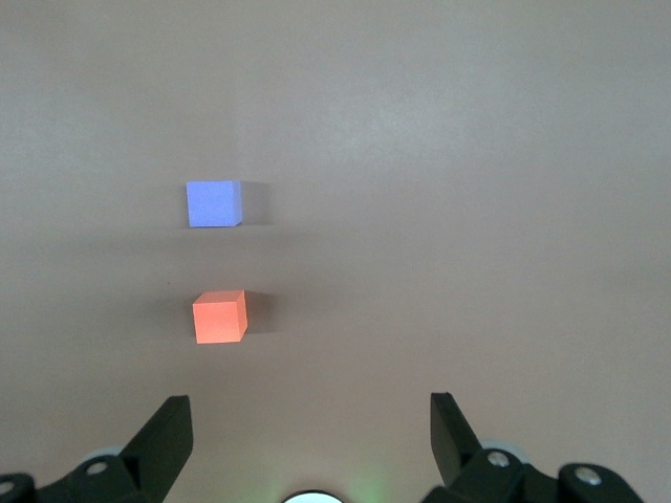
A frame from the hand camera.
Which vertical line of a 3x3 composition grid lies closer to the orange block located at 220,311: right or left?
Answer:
Left
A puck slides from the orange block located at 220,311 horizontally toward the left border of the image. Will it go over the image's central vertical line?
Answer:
No
